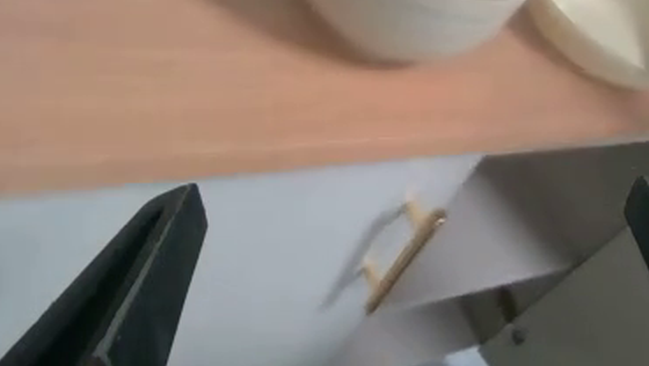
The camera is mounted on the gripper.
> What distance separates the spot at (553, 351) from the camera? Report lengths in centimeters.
About 84.7 cm.
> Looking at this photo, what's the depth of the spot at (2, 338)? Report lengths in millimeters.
I'd estimate 354 mm.
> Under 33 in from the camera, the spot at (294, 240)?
Yes
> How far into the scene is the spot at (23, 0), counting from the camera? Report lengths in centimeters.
Around 24.5 cm.
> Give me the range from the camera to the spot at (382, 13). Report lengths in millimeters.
It's about 278 mm away.
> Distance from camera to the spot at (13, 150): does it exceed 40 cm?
No
